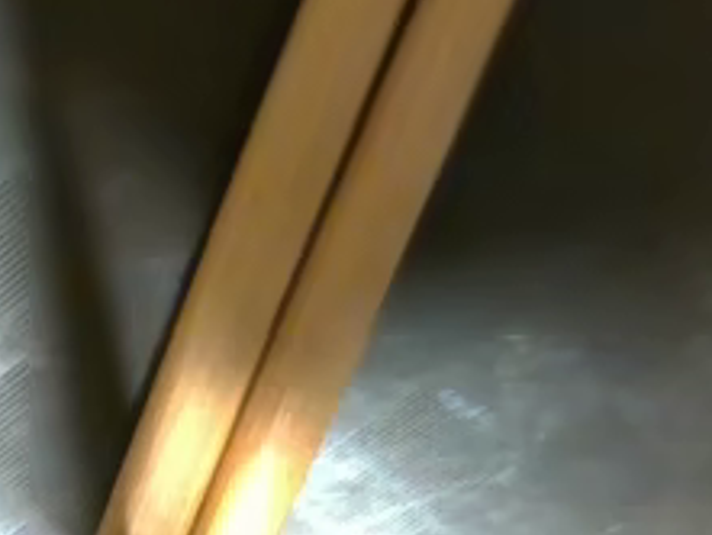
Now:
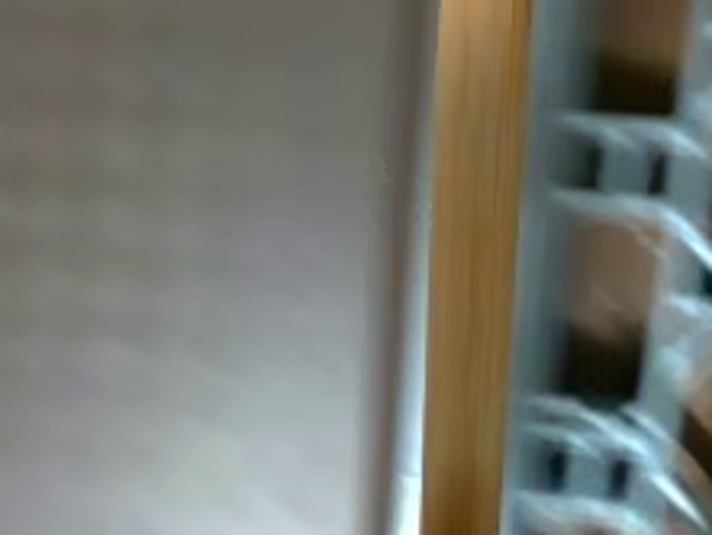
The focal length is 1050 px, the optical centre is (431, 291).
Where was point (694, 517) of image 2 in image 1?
out of view
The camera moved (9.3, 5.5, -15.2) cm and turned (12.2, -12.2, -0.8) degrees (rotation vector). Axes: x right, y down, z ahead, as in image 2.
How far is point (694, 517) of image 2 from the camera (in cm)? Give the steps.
Same point in image 1: out of view, so can't triangulate
Estimated depth ≈ 23.9 cm
